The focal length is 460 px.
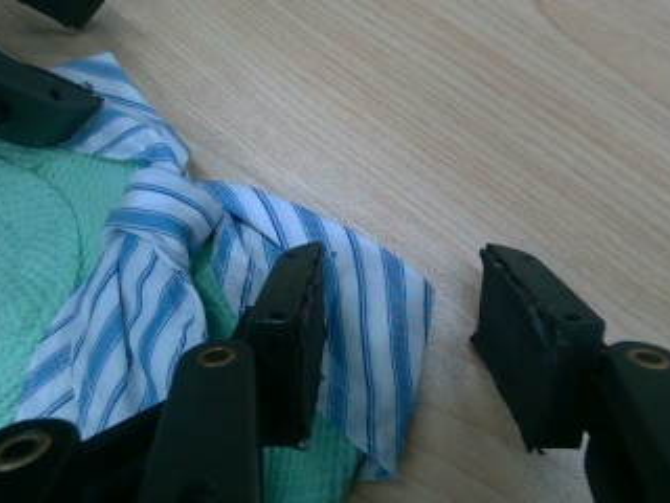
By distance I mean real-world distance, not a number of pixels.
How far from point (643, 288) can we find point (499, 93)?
65 millimetres

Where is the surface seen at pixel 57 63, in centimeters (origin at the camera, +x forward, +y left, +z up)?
(15.1, 8.9, 6.0)

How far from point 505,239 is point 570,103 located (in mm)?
45

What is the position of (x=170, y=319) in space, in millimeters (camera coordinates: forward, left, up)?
(89, 31, -13)

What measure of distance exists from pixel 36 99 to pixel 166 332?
0.072 m

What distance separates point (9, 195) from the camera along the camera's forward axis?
127 mm

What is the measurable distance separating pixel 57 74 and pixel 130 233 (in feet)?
0.223

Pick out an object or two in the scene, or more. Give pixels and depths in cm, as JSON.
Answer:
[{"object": "knot", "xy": [166, 223], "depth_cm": 10.2}]

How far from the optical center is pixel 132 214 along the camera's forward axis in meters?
0.101

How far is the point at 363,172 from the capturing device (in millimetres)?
126

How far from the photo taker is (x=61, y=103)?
4.69 inches

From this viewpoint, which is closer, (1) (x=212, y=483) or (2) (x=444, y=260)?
(1) (x=212, y=483)

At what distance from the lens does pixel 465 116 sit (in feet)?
0.415

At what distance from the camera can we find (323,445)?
4.07 inches

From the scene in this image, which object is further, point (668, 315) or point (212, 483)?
point (668, 315)

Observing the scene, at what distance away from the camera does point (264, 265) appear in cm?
10.0

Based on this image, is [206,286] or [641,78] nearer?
[206,286]

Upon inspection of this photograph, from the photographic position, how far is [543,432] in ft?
0.231
